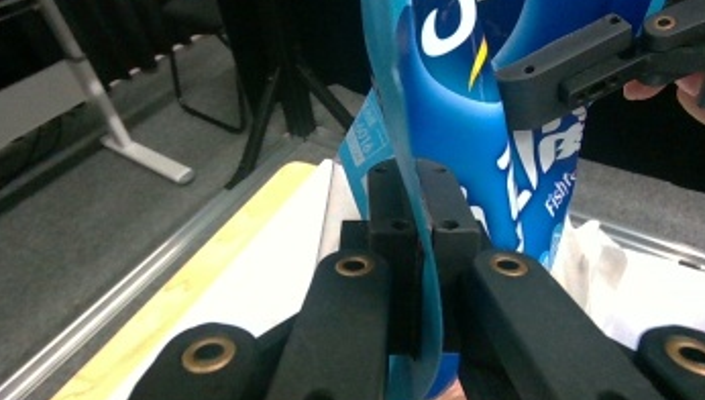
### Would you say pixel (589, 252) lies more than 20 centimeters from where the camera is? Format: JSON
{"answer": true}

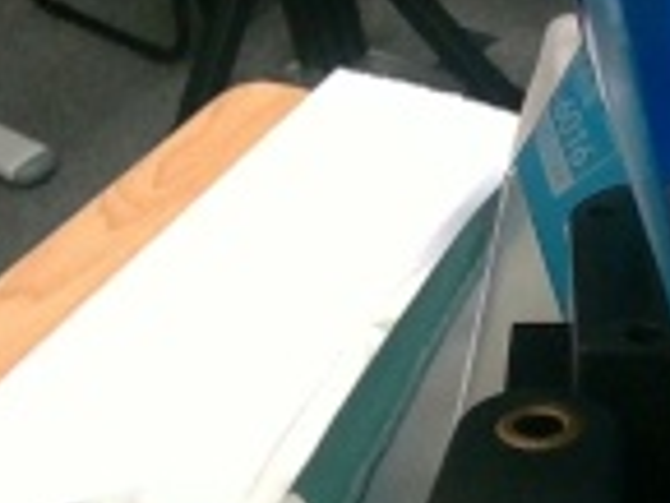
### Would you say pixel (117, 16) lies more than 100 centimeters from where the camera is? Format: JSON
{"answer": true}

